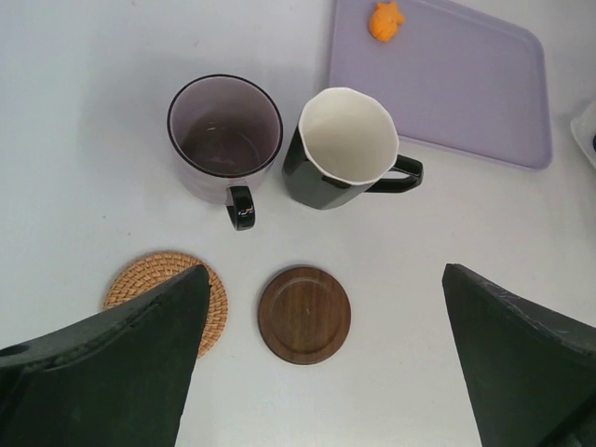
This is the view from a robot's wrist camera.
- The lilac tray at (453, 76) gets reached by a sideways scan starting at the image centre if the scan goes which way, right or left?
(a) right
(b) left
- (a) right
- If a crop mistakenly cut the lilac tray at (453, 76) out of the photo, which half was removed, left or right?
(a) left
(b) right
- (b) right
